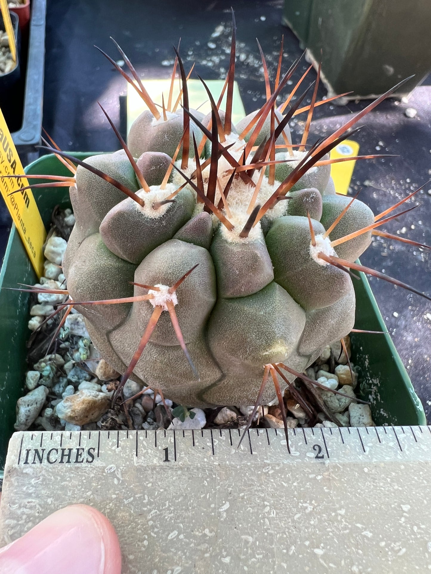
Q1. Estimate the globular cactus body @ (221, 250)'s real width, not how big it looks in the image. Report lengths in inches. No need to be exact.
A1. Looks like 2 inches.

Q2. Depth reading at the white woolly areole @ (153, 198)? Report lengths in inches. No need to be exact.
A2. Close to 4 inches.

